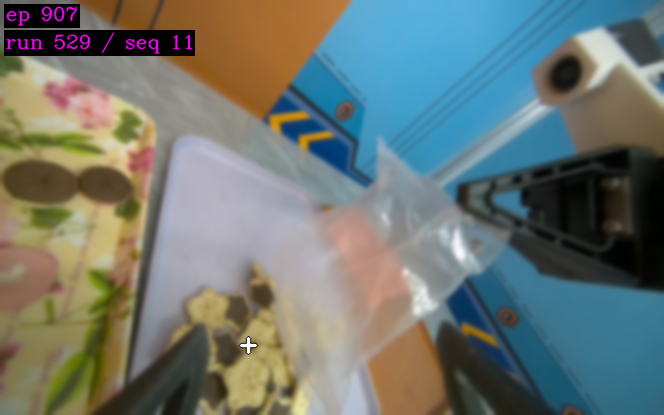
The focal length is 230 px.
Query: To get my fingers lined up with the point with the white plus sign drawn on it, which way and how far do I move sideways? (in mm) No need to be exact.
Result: Left 59 millimeters.
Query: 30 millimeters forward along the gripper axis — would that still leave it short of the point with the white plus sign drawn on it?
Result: Yes.
